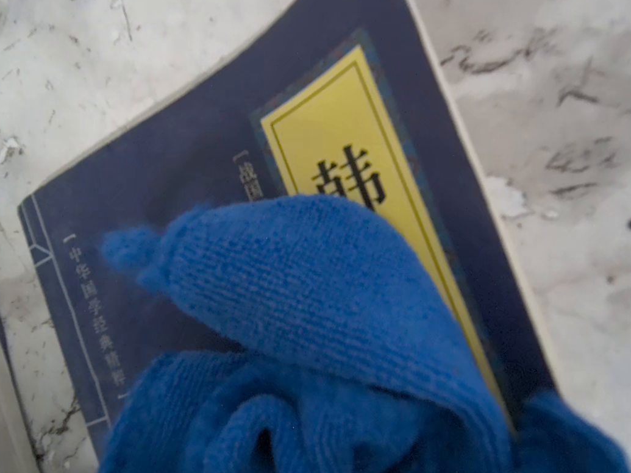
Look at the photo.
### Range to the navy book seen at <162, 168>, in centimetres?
about 11 centimetres

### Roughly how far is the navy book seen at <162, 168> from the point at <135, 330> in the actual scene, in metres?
about 0.04 metres

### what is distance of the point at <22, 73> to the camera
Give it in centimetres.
about 14 centimetres

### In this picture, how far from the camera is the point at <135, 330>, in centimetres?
about 12 centimetres

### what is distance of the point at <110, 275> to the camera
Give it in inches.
about 5 inches

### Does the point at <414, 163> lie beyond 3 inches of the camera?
yes

